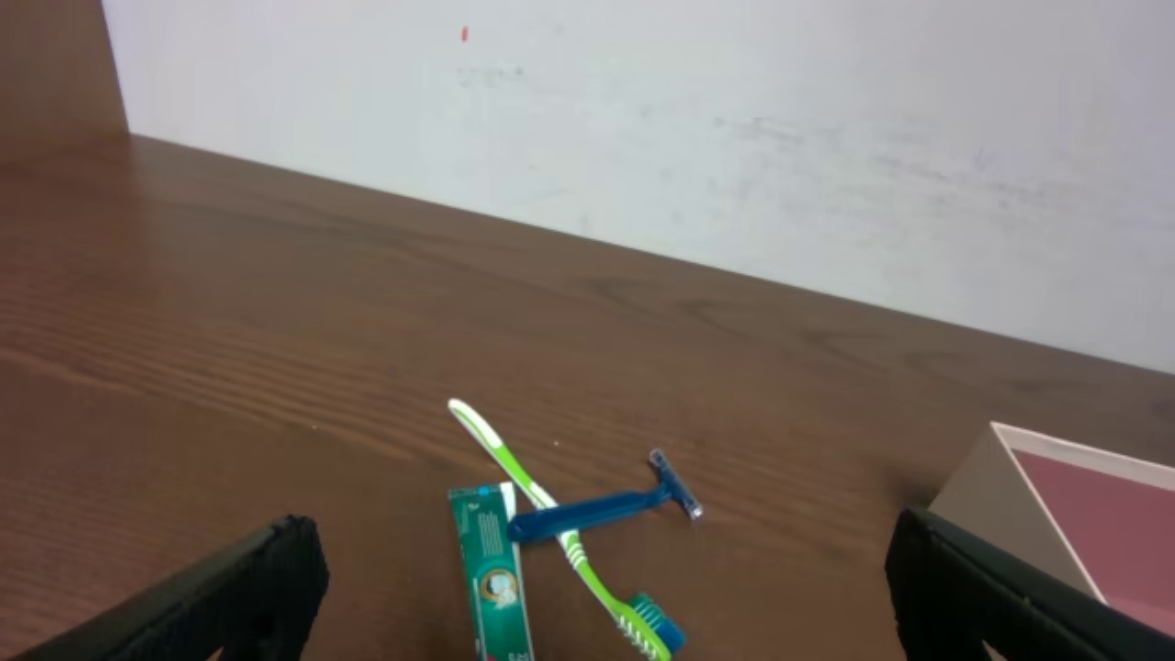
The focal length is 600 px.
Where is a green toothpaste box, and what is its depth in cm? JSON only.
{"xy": [483, 505], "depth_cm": 29.2}
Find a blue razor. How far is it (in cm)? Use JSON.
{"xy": [540, 524], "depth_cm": 28.5}
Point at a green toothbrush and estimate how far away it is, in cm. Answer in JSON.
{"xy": [637, 616], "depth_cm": 26.0}
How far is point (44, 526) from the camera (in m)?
0.25
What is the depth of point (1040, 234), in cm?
55.7
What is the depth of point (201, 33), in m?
0.57
